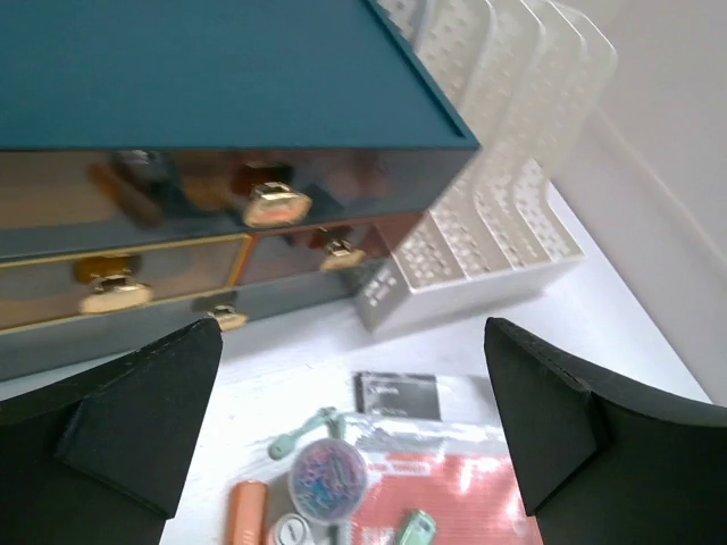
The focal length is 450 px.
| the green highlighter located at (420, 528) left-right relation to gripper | right |
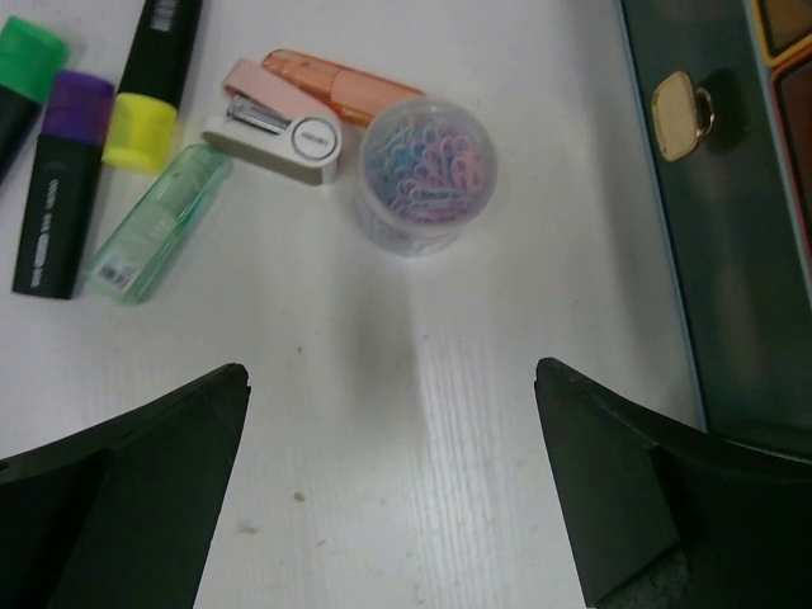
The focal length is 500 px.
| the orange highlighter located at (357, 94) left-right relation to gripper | left |
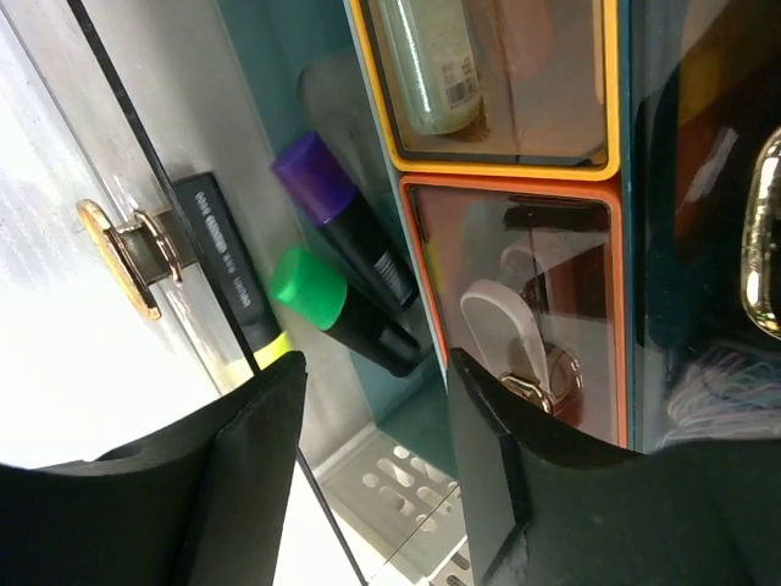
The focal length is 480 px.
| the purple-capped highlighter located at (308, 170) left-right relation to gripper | left |
